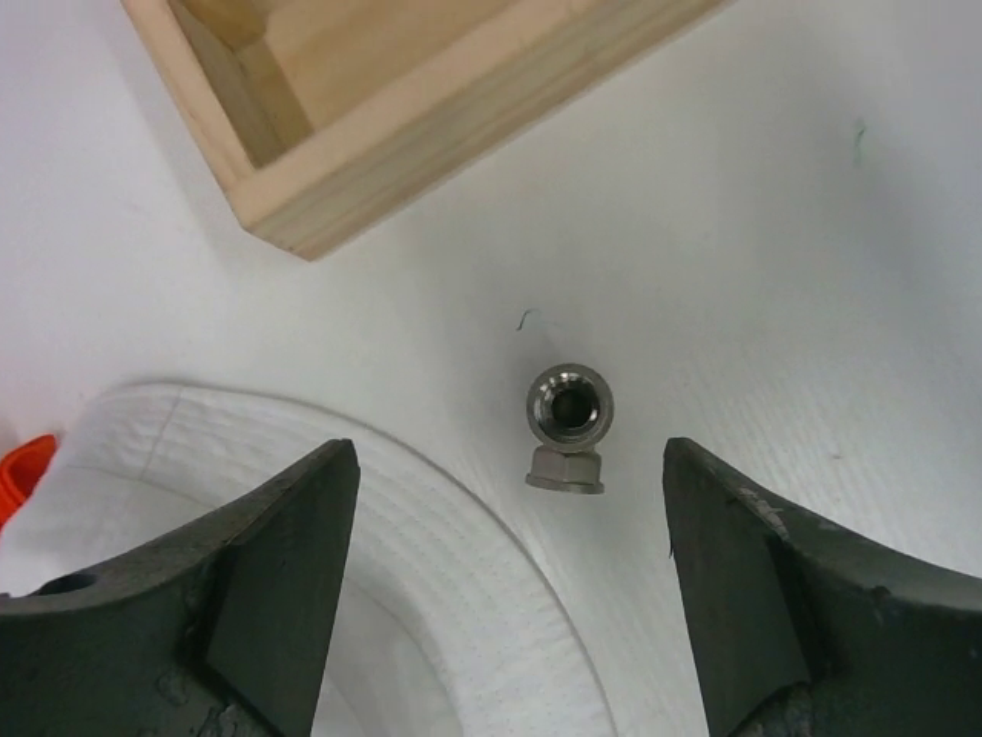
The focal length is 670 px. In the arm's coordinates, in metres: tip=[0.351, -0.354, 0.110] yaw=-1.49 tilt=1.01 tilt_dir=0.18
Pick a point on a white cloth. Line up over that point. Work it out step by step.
White cloth: pixel (456, 659)
Going straight down, the gripper lands at: (542, 451)
Gap right in the picture ≈ -0.035 m
Gap up in the picture ≈ -0.074 m
Picture right, in the arm's axes = (cos(yaw), sin(yaw)) = (cos(-1.49), sin(-1.49)) = (0.081, -0.997)
Picture up, in the arm's axes = (-sin(yaw), cos(yaw)) = (0.997, 0.081)
Move = gap right × picture right + gap up × picture up = -0.035 × (0.081, -0.997) + (-0.074) × (0.997, 0.081) = (-0.077, 0.029) m
New position = tip + move = (0.351, -0.354) + (-0.077, 0.029) = (0.274, -0.325) m
Length of the move = √((-0.077)² + 0.029²) = 0.082 m
Lined up before moving (within 0.02 m)? 0.082 ≥ 0.02, so no
